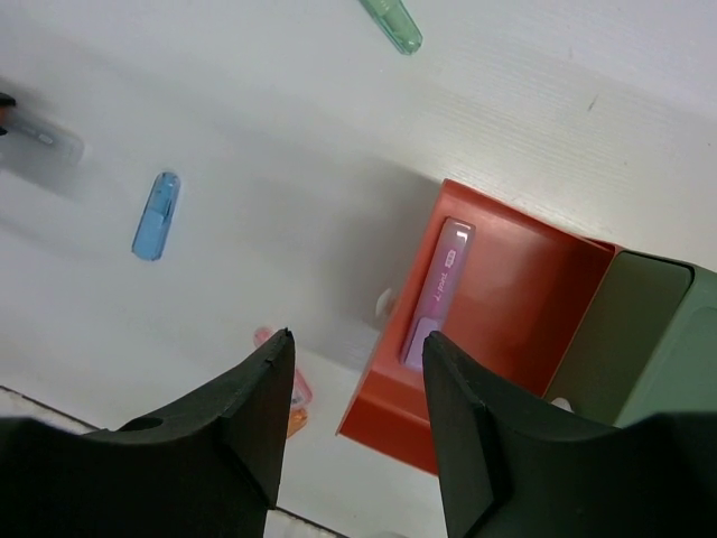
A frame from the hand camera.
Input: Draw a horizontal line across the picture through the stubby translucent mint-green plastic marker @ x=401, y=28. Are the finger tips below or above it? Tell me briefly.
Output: The finger tips appear below the stubby translucent mint-green plastic marker @ x=401, y=28 in the picture.
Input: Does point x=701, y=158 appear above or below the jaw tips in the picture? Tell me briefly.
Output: In the picture, point x=701, y=158 is above the jaw tips.
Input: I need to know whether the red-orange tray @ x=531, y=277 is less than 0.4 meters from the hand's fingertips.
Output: yep
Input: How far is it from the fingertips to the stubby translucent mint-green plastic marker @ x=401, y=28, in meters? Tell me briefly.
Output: Straight-line range from the fingertips to the stubby translucent mint-green plastic marker @ x=401, y=28: 0.310 meters.
